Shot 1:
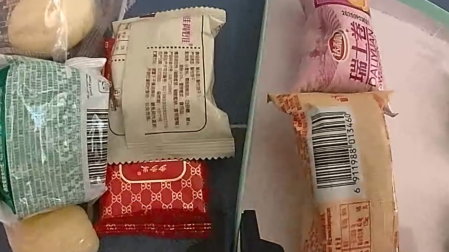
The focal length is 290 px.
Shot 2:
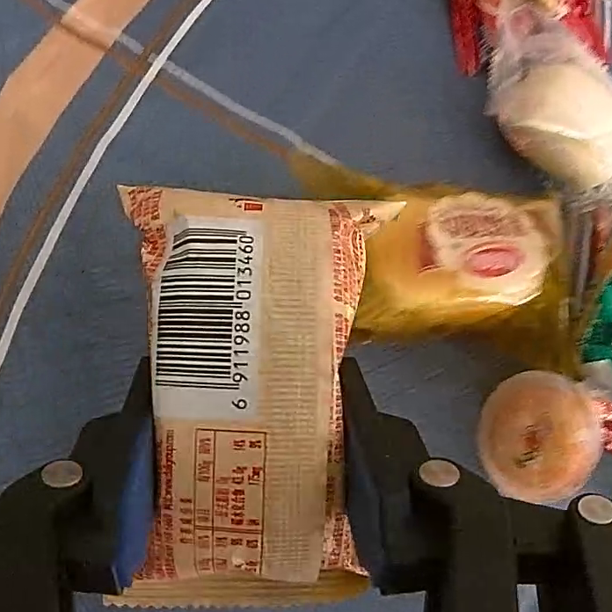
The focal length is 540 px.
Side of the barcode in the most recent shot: left.
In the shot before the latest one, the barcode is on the right.
